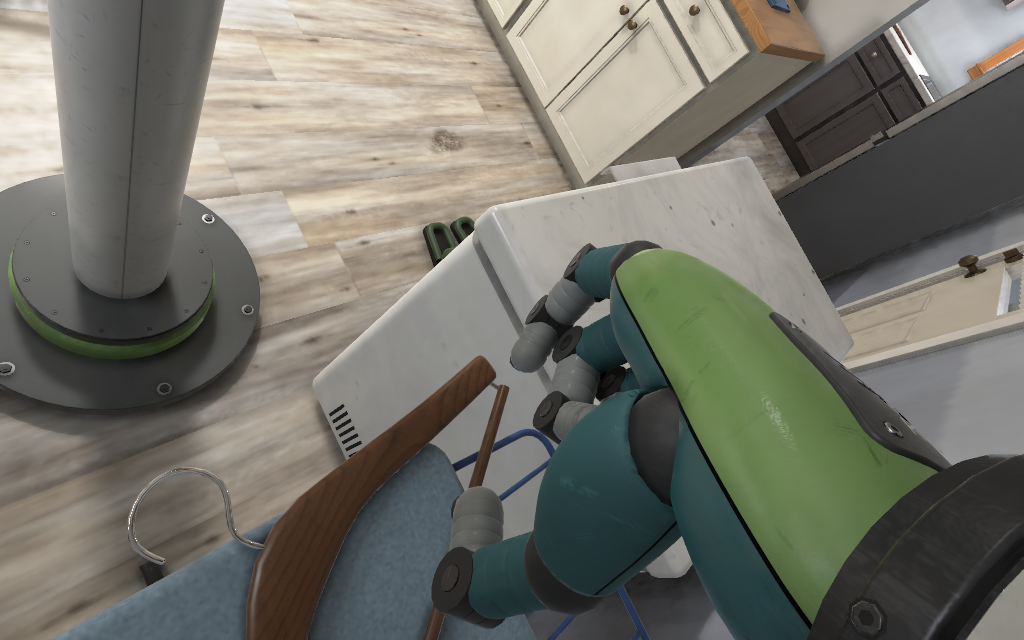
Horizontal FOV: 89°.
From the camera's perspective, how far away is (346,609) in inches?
14.75

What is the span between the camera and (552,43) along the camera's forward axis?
2.040m

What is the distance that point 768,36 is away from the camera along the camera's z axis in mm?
1522

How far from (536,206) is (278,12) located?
4.856ft

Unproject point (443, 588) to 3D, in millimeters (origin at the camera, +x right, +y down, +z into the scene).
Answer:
(-18, 72, 140)

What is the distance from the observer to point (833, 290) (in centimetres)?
281.3

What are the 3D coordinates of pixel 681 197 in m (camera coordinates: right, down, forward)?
(0.318, -0.230, 0.973)

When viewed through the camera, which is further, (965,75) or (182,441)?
(965,75)

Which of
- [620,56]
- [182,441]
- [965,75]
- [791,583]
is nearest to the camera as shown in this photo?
[791,583]

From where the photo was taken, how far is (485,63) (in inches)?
87.12

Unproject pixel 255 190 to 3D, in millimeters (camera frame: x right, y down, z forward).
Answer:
(-690, -348, 1395)

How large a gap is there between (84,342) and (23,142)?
51.6 cm

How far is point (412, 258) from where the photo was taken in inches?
63.70

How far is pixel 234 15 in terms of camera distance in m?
1.558

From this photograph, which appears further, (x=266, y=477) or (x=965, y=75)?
(x=965, y=75)

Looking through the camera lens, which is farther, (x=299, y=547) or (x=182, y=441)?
(x=182, y=441)

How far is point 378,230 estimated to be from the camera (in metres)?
1.581

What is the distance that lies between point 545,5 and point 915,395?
5.943 ft

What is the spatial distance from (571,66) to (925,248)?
6.909 feet

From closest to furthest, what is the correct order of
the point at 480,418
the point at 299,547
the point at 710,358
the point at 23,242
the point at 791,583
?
1. the point at 791,583
2. the point at 710,358
3. the point at 299,547
4. the point at 480,418
5. the point at 23,242

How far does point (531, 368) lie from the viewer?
0.633 feet

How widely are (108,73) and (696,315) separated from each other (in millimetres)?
692

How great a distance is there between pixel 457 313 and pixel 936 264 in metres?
2.331
